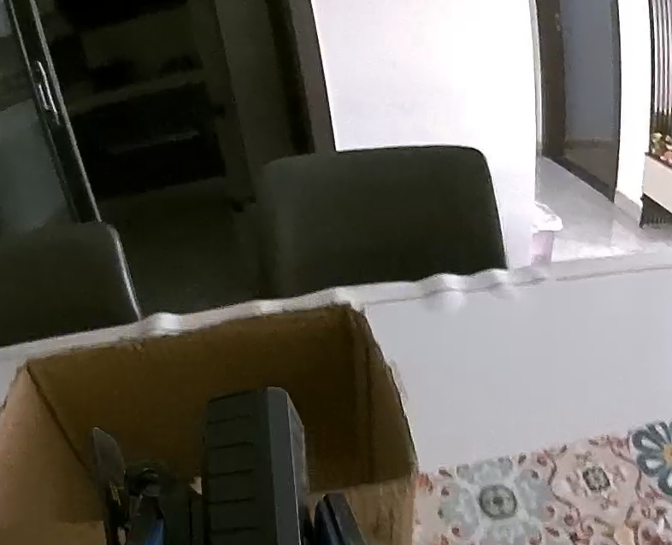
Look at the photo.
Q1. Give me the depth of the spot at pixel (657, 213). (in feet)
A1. 7.8

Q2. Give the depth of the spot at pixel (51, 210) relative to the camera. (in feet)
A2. 4.9

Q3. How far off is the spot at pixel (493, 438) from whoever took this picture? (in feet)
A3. 1.4

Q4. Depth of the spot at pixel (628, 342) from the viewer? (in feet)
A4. 1.7

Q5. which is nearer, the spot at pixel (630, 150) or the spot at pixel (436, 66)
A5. spot at pixel (436, 66)

